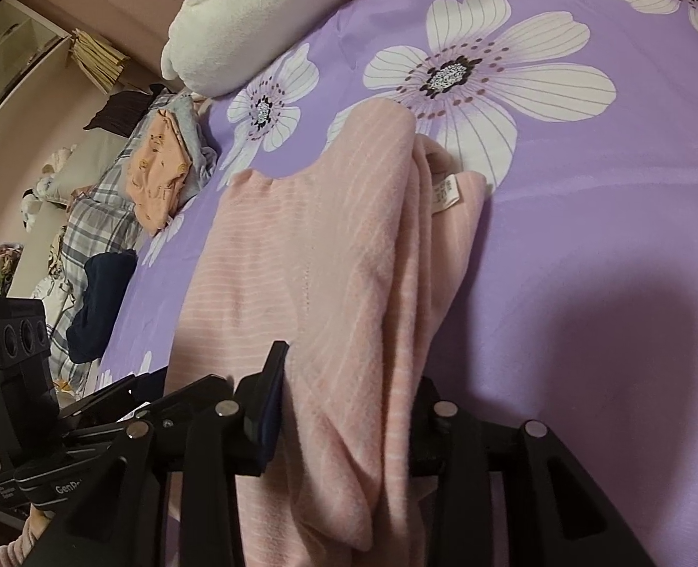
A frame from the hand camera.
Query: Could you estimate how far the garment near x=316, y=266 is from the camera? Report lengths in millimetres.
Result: Around 123 mm
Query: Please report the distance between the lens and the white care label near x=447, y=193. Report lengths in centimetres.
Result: Around 11.7 cm
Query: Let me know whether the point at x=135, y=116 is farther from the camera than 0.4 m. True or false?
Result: True
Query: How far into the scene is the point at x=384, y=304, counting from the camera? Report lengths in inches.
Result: Around 3.6 in
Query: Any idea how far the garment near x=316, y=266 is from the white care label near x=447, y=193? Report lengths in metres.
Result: Around 0.061 m
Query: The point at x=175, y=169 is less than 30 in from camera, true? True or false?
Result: True
